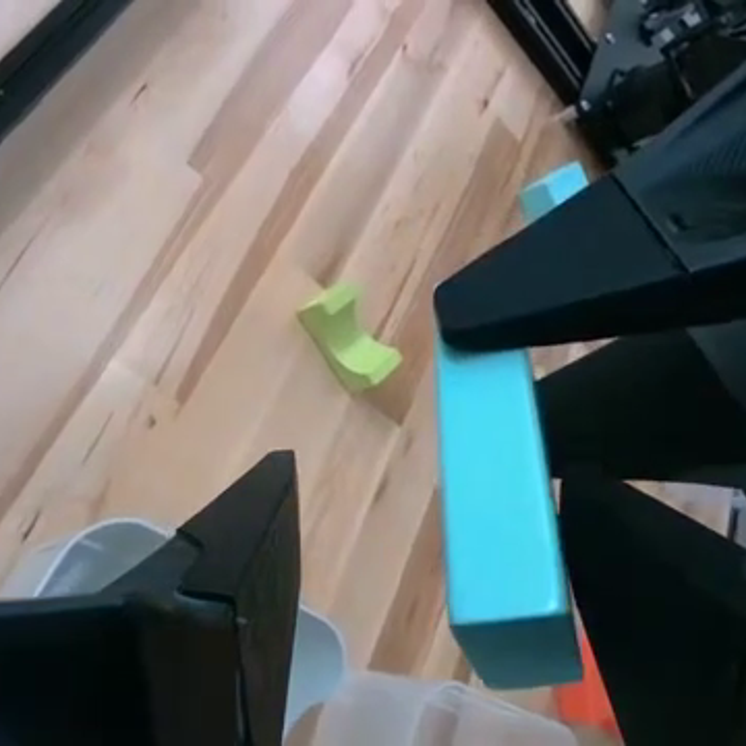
Along its longest axis, how long is the cyan block at (508, 589) in centimeters?
about 4.9 cm
